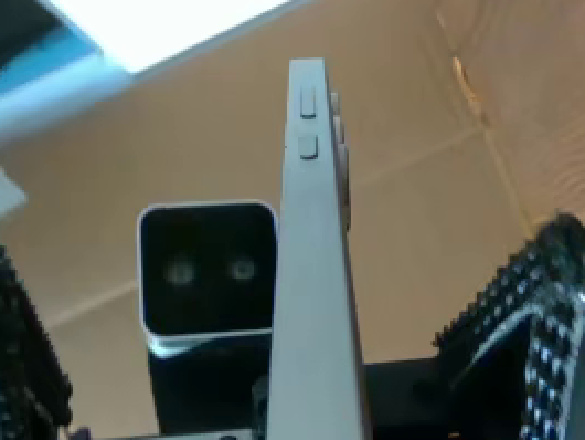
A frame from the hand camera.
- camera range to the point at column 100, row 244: 0.82 meters
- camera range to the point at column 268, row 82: 0.83 meters
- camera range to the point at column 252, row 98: 0.82 meters
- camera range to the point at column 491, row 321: 0.15 meters
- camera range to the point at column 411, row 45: 0.83 meters
